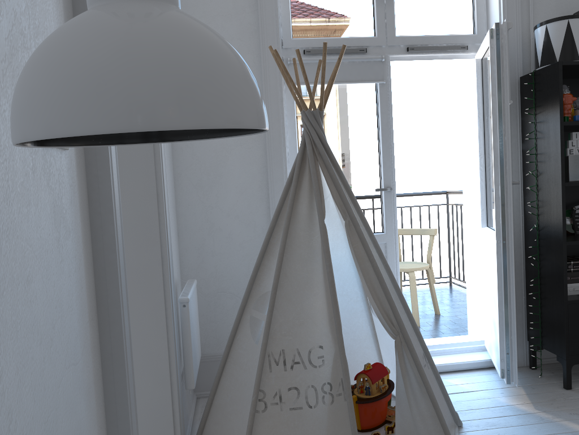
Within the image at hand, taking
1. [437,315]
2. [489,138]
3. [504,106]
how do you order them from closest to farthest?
1. [504,106]
2. [489,138]
3. [437,315]

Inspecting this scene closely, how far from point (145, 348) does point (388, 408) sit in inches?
46.2

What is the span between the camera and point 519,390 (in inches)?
103

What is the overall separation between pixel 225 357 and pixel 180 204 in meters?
0.94

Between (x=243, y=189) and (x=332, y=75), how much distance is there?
0.90 metres

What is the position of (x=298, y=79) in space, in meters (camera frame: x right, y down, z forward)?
(0.04, -0.63, 2.21)

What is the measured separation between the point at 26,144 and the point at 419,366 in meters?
1.76

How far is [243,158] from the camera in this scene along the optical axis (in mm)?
2742

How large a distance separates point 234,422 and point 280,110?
158 centimetres

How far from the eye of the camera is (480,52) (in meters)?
2.81

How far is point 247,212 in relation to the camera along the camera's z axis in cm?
276

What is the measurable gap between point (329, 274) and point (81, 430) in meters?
1.11

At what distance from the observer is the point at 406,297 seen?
4810 millimetres

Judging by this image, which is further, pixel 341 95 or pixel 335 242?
pixel 341 95

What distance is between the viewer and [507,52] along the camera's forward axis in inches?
94.9

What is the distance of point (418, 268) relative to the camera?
12.7 feet

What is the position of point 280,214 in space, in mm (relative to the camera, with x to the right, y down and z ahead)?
(-38, -31, 2149)

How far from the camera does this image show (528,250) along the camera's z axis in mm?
2857

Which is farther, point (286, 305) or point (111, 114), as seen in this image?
point (286, 305)

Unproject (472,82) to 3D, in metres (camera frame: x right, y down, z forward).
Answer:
(1.17, -0.89, 3.21)

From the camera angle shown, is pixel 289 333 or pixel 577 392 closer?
pixel 289 333

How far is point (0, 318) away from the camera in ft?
2.10

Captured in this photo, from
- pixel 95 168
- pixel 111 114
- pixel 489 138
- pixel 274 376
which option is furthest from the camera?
pixel 489 138
